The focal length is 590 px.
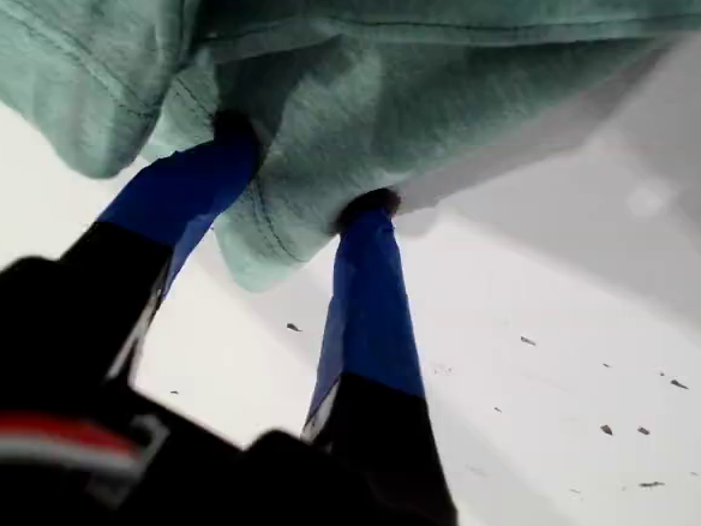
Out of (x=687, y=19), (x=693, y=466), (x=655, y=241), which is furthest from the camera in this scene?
(x=693, y=466)

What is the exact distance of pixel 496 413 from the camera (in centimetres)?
17.7

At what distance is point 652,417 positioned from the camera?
155mm

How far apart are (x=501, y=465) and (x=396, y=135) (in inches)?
5.01

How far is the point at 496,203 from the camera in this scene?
0.127m

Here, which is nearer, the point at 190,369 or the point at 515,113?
the point at 515,113

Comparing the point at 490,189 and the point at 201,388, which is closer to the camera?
the point at 490,189

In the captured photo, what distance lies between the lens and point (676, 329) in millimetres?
133

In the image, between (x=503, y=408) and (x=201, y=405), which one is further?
(x=201, y=405)

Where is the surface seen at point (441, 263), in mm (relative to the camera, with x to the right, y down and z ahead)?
(22, 0, 145)

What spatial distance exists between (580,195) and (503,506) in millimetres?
136

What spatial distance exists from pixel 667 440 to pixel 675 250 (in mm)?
65

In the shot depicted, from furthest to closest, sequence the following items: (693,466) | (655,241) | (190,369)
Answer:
(190,369)
(693,466)
(655,241)

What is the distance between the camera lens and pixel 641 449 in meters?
0.165

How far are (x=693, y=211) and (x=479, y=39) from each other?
54 millimetres

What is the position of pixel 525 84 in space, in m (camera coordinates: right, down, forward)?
(0.030, -0.030, 0.100)

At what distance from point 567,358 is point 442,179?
6.0cm

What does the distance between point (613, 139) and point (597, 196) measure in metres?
0.013

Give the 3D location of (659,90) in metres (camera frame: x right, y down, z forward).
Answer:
(0.052, -0.029, 0.101)

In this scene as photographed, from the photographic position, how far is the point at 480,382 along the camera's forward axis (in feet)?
0.555

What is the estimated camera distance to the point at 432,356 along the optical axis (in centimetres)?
16.9

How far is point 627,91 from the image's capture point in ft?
0.339

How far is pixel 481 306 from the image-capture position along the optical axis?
0.490 ft
